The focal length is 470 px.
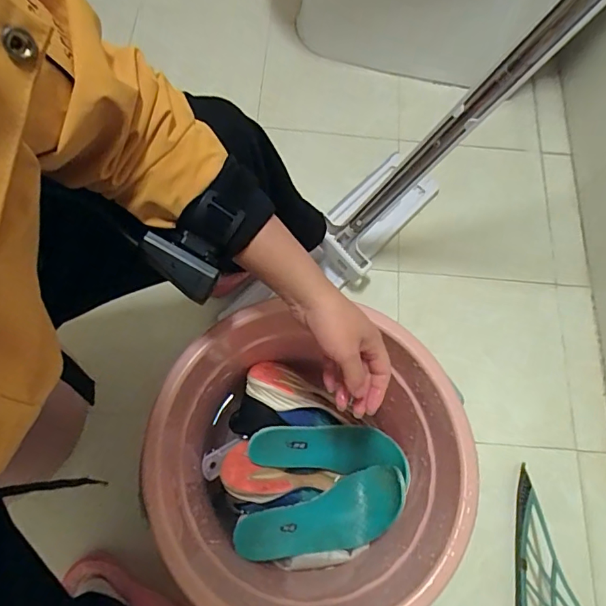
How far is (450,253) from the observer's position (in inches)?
35.34

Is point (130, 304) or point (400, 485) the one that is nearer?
point (400, 485)

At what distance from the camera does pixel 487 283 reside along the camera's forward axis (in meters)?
0.874

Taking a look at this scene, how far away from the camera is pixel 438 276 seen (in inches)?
34.69

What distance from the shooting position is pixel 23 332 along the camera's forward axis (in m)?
0.280

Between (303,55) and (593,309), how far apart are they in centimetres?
84.9

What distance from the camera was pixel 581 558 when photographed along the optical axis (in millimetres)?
729

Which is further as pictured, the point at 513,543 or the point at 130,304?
the point at 130,304

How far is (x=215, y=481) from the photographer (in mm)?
634

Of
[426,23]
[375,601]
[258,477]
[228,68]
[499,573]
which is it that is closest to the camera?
[375,601]

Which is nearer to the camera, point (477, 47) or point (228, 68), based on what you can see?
point (477, 47)

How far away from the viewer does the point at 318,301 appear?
394 millimetres

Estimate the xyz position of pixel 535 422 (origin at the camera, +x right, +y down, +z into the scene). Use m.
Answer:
(0.388, 0.200, 0.785)

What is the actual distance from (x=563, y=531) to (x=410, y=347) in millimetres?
485

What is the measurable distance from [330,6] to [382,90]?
22.1cm

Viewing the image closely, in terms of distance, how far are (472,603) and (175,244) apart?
67.0 centimetres

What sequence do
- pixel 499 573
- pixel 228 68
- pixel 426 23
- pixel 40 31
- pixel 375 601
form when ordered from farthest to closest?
1. pixel 228 68
2. pixel 426 23
3. pixel 499 573
4. pixel 375 601
5. pixel 40 31

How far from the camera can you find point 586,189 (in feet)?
3.085

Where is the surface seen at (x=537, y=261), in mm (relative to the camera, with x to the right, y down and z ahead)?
(445, -79, 890)

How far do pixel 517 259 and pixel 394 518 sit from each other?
0.548 m

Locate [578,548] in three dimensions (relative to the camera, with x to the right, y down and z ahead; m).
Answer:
(0.430, 0.383, 0.733)

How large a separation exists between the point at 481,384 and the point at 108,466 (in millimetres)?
622

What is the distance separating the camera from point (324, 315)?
39.2 cm
